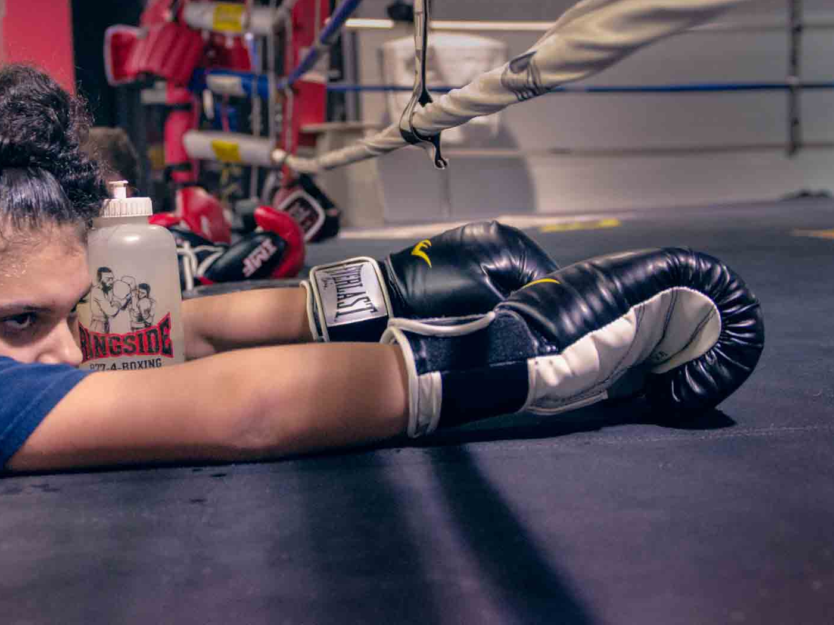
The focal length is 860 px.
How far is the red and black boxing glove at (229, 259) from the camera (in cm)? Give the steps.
Edges: (151, 220), (303, 266)
Actual span: about 32.0 cm
Span in the image = sqrt((303 - 151)^2 + (266 - 220)^2) = 159 px
Distance = focal length * actual span / span in the image = 860 * 32.0 / 159 = 173.1 cm
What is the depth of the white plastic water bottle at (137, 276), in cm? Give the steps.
Edges: (123, 181), (132, 370)
Actual span: about 17.3 cm
Span in the image = sqrt((132 - 123)^2 + (370 - 181)^2) = 189 px
Distance = focal length * actual span / span in the image = 860 * 17.3 / 189 = 78.7 cm
